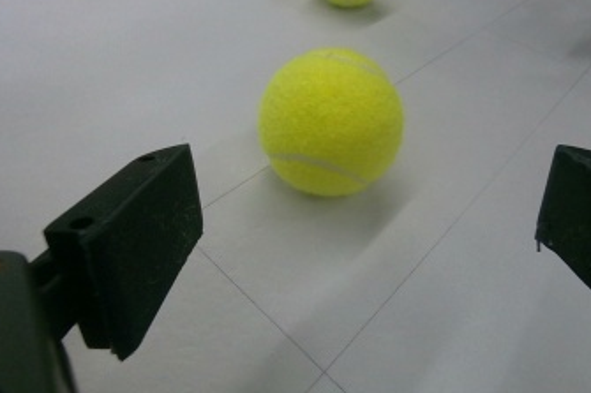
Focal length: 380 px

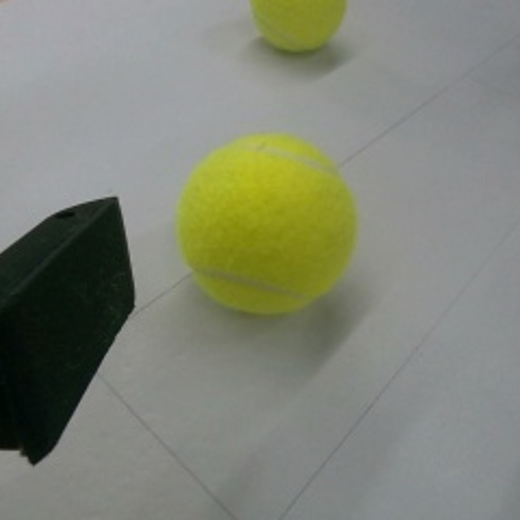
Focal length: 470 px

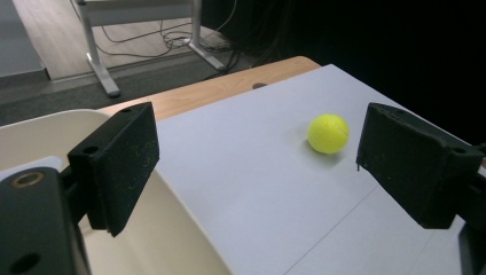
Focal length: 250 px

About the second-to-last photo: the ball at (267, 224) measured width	6.2 centimetres
